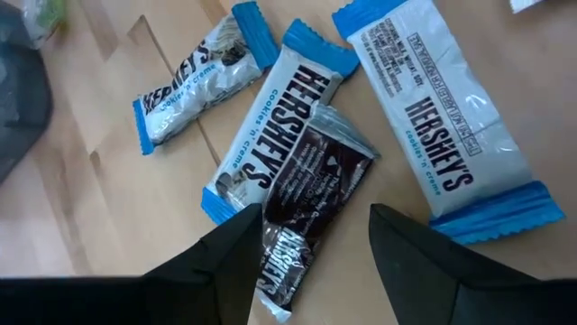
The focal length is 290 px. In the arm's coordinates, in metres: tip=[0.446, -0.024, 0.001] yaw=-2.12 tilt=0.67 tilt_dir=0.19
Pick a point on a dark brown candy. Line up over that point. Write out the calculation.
Dark brown candy: at (311, 184)
Where the gripper would land: (318, 216)
Error right in the image: about -0.002 m
Error up in the image: about 0.011 m
Image right, in the arm's axes = (cos(yaw), sin(yaw)) = (cos(-2.12), sin(-2.12)) = (-0.522, -0.853)
Image up, in the arm's axes = (-sin(yaw), cos(yaw)) = (0.853, -0.522)
Move = error right * image right + error up * image up = -0.002 * (-0.522, -0.853) + 0.011 * (0.853, -0.522) = (0.010, -0.004) m
New position = tip + move = (0.446, -0.024) + (0.010, -0.004) = (0.456, -0.028) m
Distance to move = sqrt(0.010^2 + (-0.004)^2) = 0.011 m
Lined up before the move (within 0.02 m)? 0.011 < 0.02, so yes
